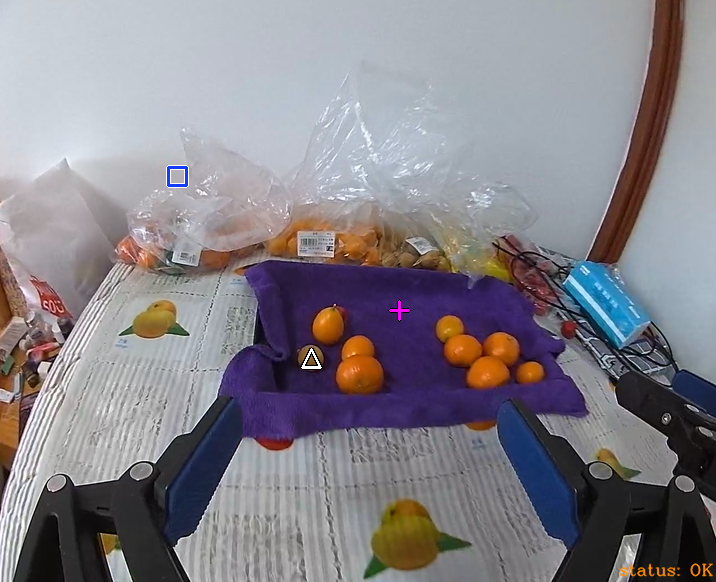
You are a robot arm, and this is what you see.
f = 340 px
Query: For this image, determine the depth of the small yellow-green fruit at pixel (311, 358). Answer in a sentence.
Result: The camera is 319mm from the small yellow-green fruit at pixel (311, 358).
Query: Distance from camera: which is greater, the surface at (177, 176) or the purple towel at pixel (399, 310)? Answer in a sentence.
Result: The farther one is the surface at (177, 176).
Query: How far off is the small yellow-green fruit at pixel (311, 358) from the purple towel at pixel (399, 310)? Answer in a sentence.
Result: It comes to 154mm.
